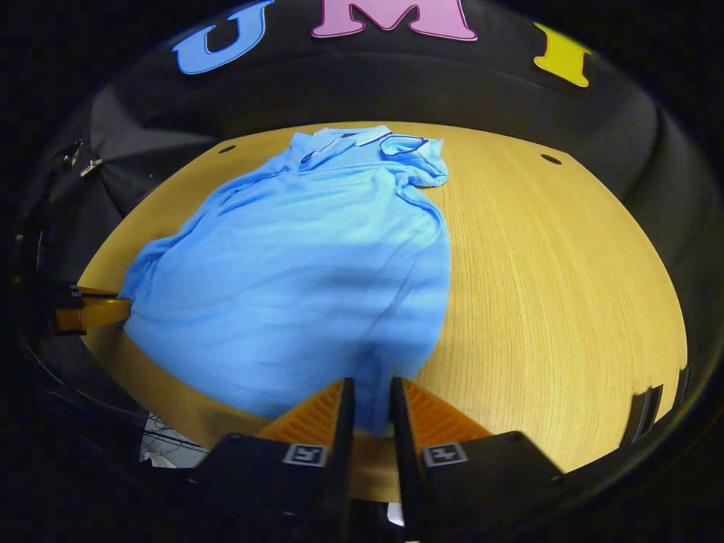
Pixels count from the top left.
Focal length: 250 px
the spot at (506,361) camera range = 12.8 cm
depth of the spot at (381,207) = 24.1 cm
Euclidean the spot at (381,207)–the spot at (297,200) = 10.0 cm
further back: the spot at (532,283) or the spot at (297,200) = the spot at (297,200)
